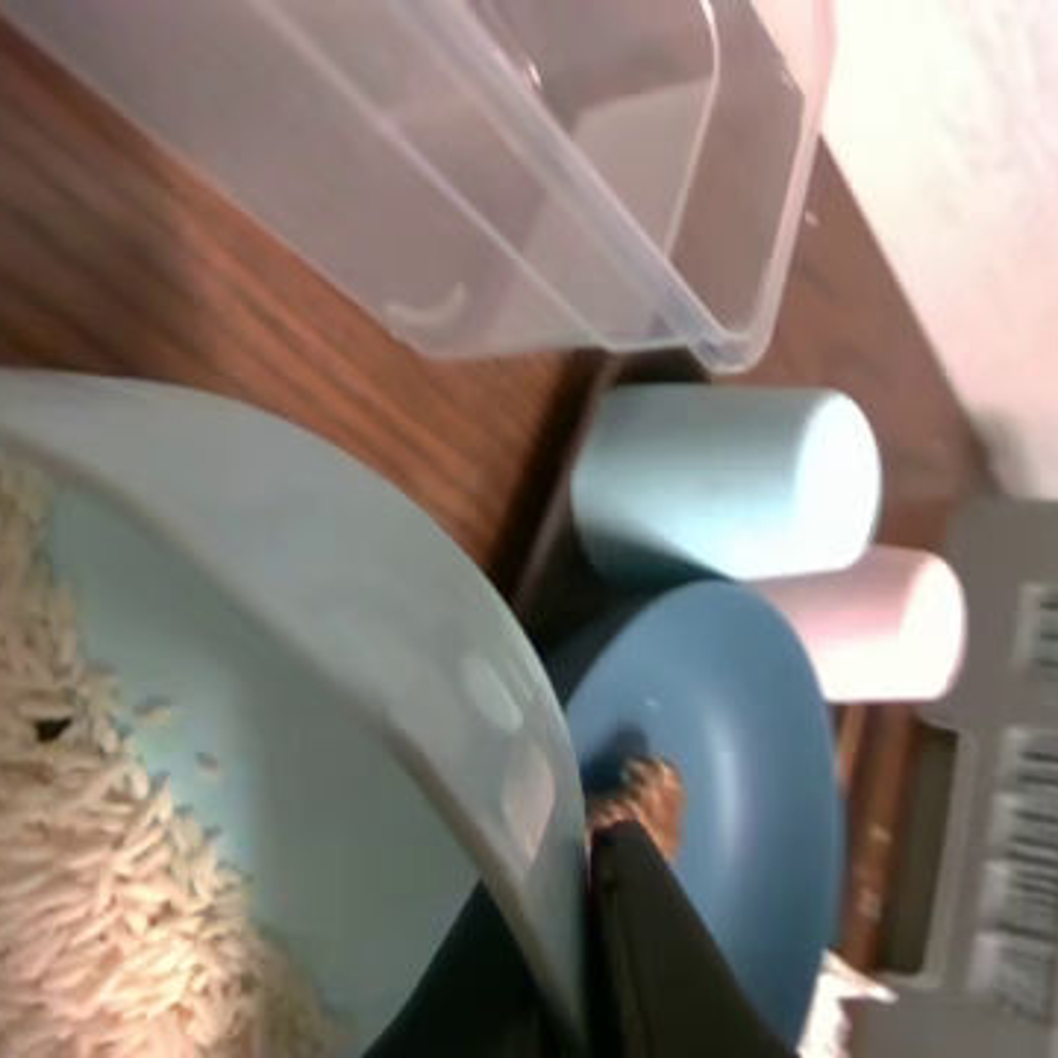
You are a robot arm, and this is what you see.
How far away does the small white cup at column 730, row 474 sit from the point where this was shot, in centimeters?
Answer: Depth: 29.6 cm.
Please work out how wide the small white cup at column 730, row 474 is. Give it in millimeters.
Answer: Maybe 60 mm.
